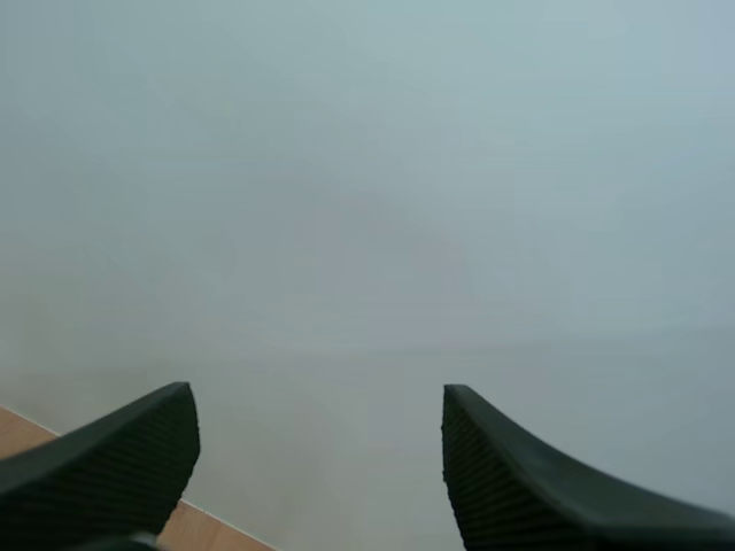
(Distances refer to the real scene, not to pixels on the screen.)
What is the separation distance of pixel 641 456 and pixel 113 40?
19.26 inches

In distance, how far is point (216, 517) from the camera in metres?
0.502

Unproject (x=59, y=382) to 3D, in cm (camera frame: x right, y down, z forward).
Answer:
(-32.7, 10.8, 46.3)

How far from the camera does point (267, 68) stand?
280 millimetres

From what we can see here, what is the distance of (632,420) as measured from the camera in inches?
13.20

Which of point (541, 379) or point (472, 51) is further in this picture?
point (541, 379)

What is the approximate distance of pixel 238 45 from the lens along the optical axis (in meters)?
0.277

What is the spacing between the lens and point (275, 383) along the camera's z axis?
39.7 cm

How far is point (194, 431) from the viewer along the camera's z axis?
0.112 meters

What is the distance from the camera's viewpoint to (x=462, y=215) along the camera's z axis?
29.6cm

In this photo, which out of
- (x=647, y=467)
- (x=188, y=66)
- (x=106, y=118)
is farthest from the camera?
(x=647, y=467)

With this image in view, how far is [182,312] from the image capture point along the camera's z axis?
38.5 cm

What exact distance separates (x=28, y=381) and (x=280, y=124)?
417mm

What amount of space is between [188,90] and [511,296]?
26.2 centimetres

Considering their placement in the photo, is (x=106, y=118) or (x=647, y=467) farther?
(x=647, y=467)

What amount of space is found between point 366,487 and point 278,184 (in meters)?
0.297

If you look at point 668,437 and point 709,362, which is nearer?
point 709,362

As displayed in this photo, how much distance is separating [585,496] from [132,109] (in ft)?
1.159

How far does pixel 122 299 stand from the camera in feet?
1.293

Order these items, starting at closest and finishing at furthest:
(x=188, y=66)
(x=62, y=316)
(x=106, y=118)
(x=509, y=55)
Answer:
1. (x=509, y=55)
2. (x=188, y=66)
3. (x=106, y=118)
4. (x=62, y=316)

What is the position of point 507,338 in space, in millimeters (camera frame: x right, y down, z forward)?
(101, 43, 328)

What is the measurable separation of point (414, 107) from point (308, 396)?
0.256m

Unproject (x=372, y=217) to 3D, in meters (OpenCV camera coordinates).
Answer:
(0.002, -0.043, 0.310)
